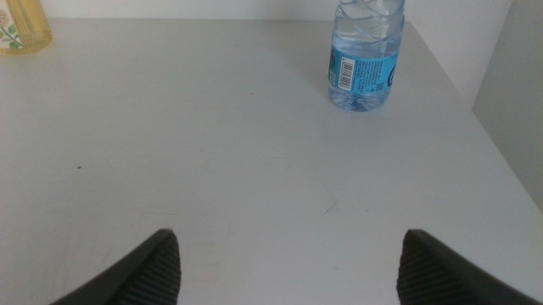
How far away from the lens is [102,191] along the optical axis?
12.11 inches

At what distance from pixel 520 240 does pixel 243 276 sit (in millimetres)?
196

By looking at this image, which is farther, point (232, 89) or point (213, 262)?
point (232, 89)

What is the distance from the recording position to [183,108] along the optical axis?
402 millimetres

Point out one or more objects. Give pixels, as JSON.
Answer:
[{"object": "water bottle", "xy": [365, 55]}]

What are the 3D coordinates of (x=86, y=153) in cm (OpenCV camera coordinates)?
(-16.4, 0.2, 34.2)

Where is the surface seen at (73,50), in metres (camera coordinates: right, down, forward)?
(-0.258, -0.132, 0.504)

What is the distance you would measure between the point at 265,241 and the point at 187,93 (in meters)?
0.218

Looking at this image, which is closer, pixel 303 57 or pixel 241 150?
pixel 241 150

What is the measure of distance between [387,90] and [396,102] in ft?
0.113

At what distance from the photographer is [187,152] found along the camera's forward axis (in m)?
0.346

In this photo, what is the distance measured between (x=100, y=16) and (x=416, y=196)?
531 millimetres

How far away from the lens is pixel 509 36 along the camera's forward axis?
565 mm

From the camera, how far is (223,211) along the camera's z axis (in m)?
0.292

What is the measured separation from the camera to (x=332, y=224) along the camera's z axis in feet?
0.927

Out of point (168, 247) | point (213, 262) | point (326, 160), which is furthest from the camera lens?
point (326, 160)

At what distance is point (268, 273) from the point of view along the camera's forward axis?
0.251 meters

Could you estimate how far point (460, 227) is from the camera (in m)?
0.281
